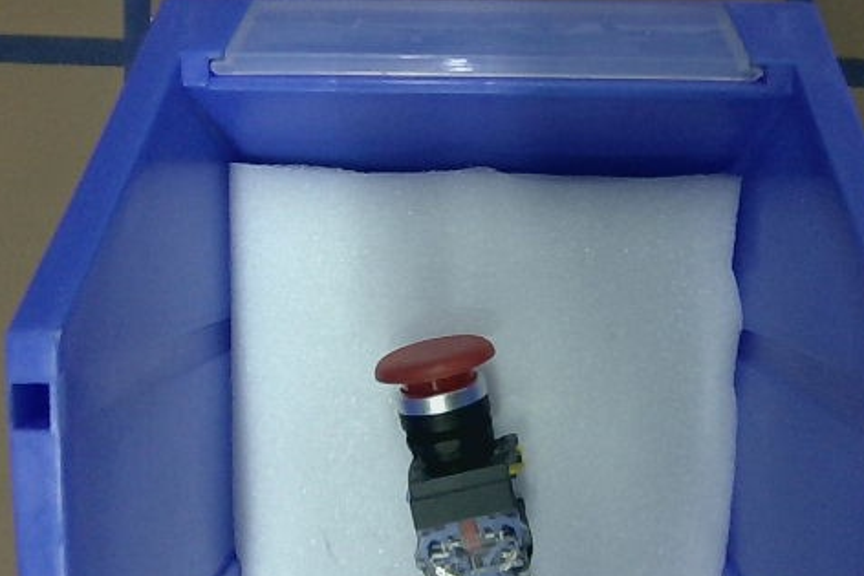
Along whichever side is longest, how long is the red round-topped button, in centimetres?

3.7 cm.

